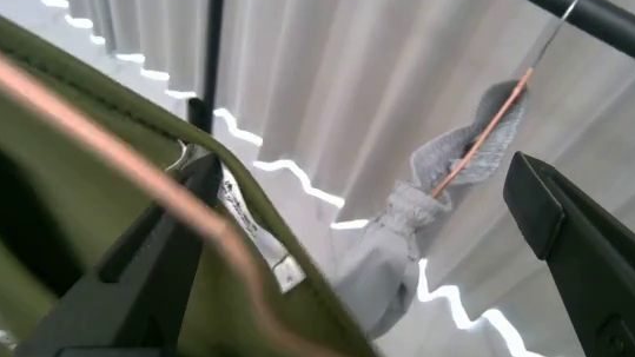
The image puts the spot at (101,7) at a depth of 165 cm.
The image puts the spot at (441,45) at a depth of 96 cm.
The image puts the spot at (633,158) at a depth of 83 cm.
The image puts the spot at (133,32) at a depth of 170 cm.
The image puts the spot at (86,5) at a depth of 176 cm.
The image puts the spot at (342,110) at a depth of 128 cm.
